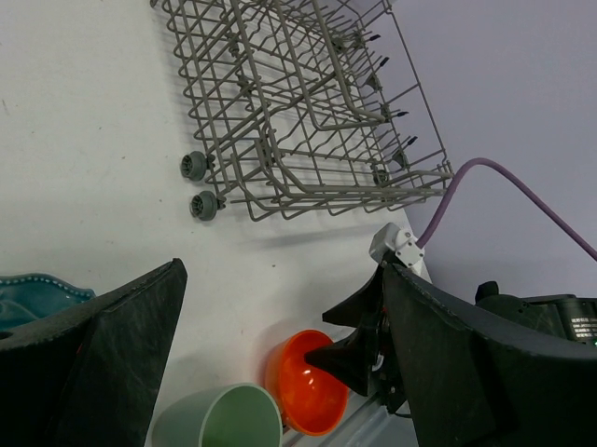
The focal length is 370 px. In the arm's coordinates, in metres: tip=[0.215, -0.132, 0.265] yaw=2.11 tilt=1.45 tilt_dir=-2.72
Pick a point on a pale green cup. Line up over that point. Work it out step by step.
Pale green cup: at (235, 414)
Where the gripper would land: (82, 351)
Offset right in the image ≈ 0.119 m
Offset up in the image ≈ -0.044 m
Image right, in the arm's axes = (cos(yaw), sin(yaw)) = (cos(2.11), sin(2.11)) = (-0.513, 0.858)
Image up, in the arm's axes = (-sin(yaw), cos(yaw)) = (-0.858, -0.513)
Move = offset right × image right + offset up × image up = 0.119 × (-0.513, 0.858) + (-0.044) × (-0.858, -0.513) = (-0.023, 0.125) m
New position = tip + move = (0.215, -0.132) + (-0.023, 0.125) = (0.192, -0.007) m
Distance to move = √((-0.023)² + 0.125²) = 0.127 m
Already lined up (within 0.02 m)? 0.127 ≥ 0.02, so no
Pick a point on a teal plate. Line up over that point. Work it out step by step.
Teal plate: at (32, 297)
Where the gripper would land: (82, 351)
Offset right in the image ≈ -0.051 m
Offset up in the image ≈ 0.031 m
Image right, in the arm's axes = (cos(yaw), sin(yaw)) = (cos(2.11), sin(2.11)) = (-0.513, 0.858)
Image up, in the arm's axes = (-sin(yaw), cos(yaw)) = (-0.858, -0.513)
Move = offset right × image right + offset up × image up = -0.051 × (-0.513, 0.858) + 0.031 × (-0.858, -0.513) = (0.000, -0.060) m
New position = tip + move = (0.215, -0.132) + (0.000, -0.060) = (0.215, -0.192) m
Distance to move = √(0.000² + (-0.060)²) = 0.060 m
Already lined up (within 0.02 m)? 0.060 ≥ 0.02, so no
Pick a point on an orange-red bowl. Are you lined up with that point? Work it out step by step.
Orange-red bowl: at (312, 398)
Where the gripper would land: (82, 351)
Offset right in the image ≈ 0.258 m
Offset up in the image ≈ -0.020 m
Image right, in the arm's axes = (cos(yaw), sin(yaw)) = (cos(2.11), sin(2.11)) = (-0.513, 0.858)
Image up, in the arm's axes = (-sin(yaw), cos(yaw)) = (-0.858, -0.513)
Move = offset right × image right + offset up × image up = 0.258 × (-0.513, 0.858) + (-0.020) × (-0.858, -0.513) = (-0.115, 0.232) m
New position = tip + move = (0.215, -0.132) + (-0.115, 0.232) = (0.100, 0.100) m
Distance to move = √((-0.115)² + 0.232²) = 0.259 m
Lined up (within 0.02 m)? 0.259 ≥ 0.02, so no
